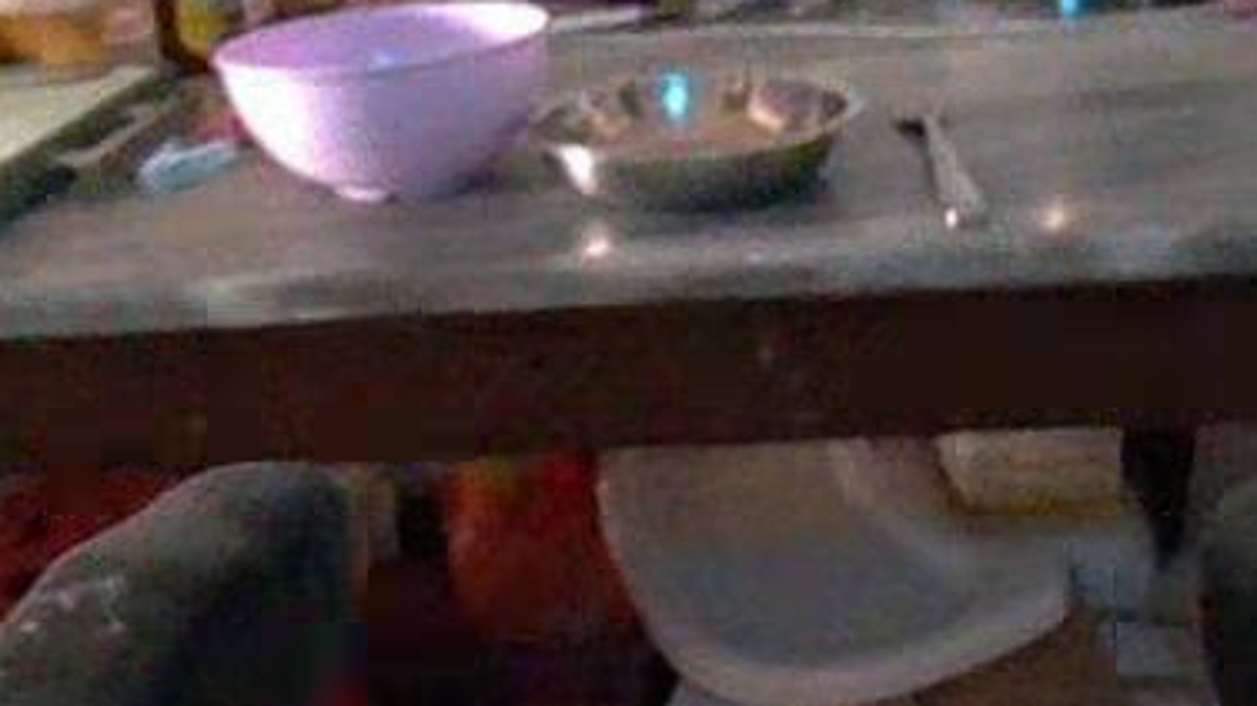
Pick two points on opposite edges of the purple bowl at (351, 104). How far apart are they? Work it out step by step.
Physical span ≈ 12.5 cm
Endpoints: (235, 112), (545, 92)
Span in the image = √((545 − 235)² + (112 − 92)²) = 311 px
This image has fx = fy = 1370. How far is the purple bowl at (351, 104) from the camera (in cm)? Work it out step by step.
Distance from the camera = focal length × physical span / span in the image = 1370 × 12.5 / 311 = 55.1 cm
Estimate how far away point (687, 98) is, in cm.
60.9
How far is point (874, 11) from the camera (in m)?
0.848
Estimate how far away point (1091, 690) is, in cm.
93.3
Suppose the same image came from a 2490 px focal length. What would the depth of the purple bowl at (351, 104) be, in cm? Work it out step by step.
Distance from the camera = focal length × physical span / span in the image = 2490 × 12.5 / 311 = 100.1 cm
